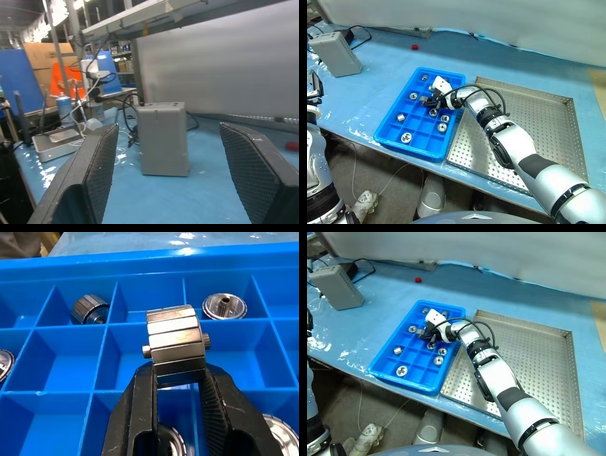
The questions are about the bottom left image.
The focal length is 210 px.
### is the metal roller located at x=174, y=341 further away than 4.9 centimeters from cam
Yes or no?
Yes

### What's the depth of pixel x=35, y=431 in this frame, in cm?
13.6 centimeters

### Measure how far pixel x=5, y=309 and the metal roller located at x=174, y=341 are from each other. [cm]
16.9 centimeters

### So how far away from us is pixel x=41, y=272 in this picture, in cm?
16.1 centimeters

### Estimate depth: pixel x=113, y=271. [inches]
6.1 inches

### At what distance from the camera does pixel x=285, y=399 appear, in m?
0.108 meters

